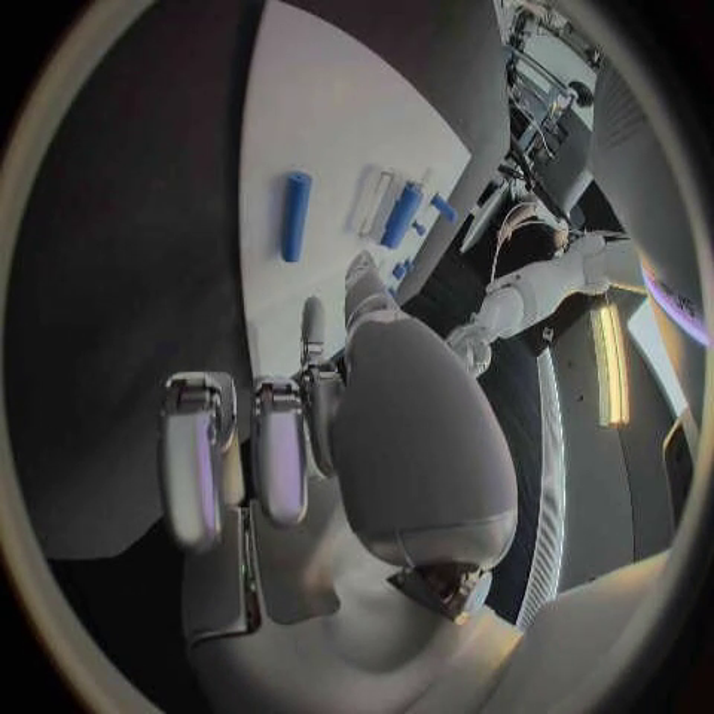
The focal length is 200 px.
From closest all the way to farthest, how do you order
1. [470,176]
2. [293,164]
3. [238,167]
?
[238,167]
[293,164]
[470,176]

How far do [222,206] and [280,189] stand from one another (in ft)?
0.120

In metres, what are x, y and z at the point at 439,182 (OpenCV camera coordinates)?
(0.133, -0.213, 0.246)

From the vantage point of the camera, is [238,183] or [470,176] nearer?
[238,183]

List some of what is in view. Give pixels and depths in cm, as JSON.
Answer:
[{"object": "peg", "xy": [296, 216], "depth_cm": 10.8}]

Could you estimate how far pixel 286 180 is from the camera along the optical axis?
0.101m

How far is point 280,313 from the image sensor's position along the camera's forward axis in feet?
0.615

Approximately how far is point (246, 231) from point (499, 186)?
1.873 meters

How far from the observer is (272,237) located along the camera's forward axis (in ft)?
0.405

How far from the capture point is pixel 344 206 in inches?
6.15

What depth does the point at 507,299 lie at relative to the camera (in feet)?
1.150

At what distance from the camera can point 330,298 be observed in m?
0.250

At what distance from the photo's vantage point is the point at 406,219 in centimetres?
18.7

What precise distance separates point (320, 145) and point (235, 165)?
0.180 feet

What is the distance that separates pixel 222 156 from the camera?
6.7 centimetres

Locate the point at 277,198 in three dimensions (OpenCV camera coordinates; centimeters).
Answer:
(-4.7, -7.9, 10.6)

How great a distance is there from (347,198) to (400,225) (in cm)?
6.8

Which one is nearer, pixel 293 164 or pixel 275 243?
pixel 293 164
